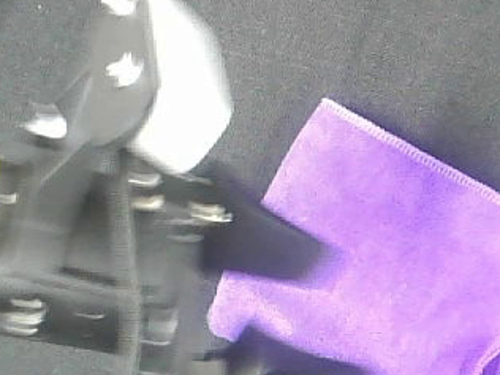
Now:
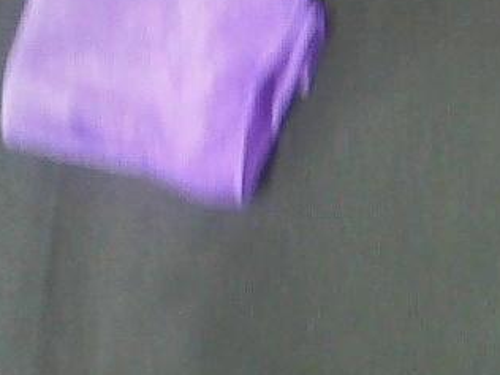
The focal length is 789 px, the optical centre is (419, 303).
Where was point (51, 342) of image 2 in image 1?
out of view
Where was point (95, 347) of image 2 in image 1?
out of view
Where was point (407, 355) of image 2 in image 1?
out of view
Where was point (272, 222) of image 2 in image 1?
out of view
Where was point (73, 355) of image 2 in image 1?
out of view
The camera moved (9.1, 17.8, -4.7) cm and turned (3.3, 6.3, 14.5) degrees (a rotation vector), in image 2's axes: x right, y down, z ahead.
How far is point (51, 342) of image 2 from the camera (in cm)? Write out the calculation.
In image 1: out of view, so can't triangulate
Estimated depth ≈ 46.0 cm
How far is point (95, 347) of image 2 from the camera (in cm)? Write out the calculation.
In image 1: out of view, so can't triangulate
Estimated depth ≈ 45.5 cm
